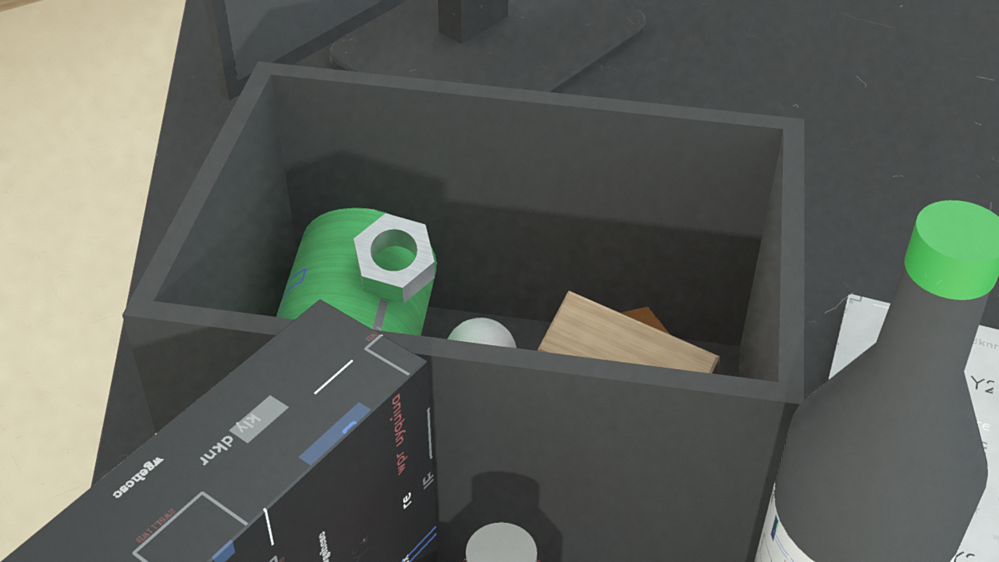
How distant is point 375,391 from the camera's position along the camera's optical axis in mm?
501

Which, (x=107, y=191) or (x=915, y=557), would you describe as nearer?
(x=915, y=557)

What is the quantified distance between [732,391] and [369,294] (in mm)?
223

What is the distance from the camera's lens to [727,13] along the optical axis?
1.059 meters

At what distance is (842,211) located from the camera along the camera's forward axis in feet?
2.892

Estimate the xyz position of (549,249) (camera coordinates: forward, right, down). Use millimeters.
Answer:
(757, 30, -19)

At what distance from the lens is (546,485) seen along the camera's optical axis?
1.978ft

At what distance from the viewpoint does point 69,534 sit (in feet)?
1.484

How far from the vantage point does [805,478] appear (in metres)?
0.486

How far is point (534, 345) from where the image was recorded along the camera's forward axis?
0.786 meters

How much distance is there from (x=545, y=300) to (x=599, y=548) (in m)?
0.198

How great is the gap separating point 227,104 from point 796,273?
524 millimetres

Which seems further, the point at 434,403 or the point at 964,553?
the point at 964,553

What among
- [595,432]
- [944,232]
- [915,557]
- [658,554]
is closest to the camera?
[944,232]

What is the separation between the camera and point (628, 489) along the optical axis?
0.595 metres

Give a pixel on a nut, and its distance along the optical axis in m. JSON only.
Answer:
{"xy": [389, 237], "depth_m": 0.683}

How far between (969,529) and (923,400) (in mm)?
263

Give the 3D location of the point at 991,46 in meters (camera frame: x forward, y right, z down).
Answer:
(1.027, 0.395, -0.188)
